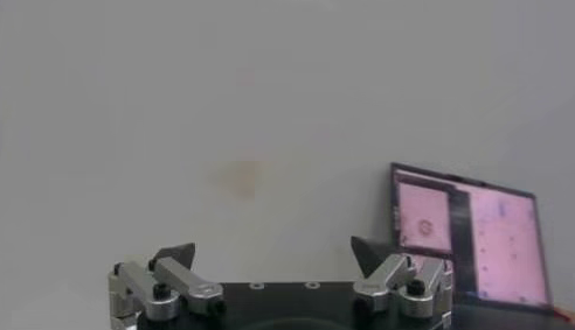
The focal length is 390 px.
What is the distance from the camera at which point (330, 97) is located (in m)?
0.743

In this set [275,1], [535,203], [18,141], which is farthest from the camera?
[535,203]

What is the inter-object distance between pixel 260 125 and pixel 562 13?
2.548 feet

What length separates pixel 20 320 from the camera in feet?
1.874

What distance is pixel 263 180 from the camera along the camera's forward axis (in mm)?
698

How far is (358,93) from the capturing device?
2.498 ft

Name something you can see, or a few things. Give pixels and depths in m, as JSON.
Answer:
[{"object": "laptop", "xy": [471, 250], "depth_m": 0.765}]

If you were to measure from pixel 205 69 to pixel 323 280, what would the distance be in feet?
1.440

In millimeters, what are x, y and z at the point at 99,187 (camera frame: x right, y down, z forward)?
(-306, 36, 610)

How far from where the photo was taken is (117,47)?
0.620m

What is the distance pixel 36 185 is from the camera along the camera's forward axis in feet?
1.902

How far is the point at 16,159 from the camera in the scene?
22.46 inches

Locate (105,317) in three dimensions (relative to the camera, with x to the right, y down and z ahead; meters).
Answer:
(-0.295, 0.248, 0.611)

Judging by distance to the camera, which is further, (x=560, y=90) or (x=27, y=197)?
(x=560, y=90)

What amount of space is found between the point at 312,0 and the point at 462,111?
389mm

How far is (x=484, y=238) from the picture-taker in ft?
2.574

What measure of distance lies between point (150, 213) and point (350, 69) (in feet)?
1.500
